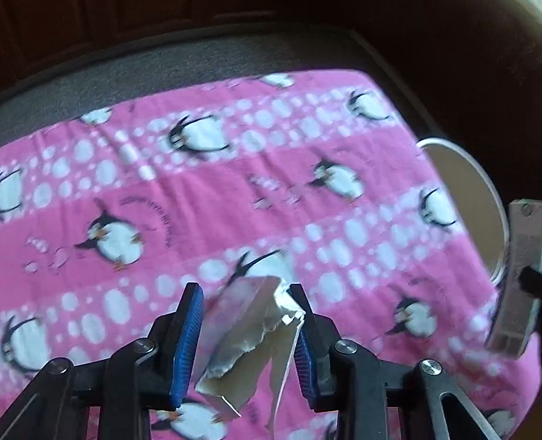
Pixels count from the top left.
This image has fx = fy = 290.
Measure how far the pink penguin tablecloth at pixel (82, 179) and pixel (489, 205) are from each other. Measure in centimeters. 62.2 cm
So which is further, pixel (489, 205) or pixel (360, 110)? pixel (489, 205)
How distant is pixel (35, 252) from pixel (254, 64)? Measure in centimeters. 111.6 cm
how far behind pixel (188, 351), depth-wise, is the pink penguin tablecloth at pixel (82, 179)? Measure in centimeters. 11.9 cm
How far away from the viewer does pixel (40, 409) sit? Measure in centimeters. 4.1 cm
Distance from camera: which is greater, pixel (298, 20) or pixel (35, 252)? pixel (298, 20)
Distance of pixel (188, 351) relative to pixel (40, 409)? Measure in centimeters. 4.9 cm
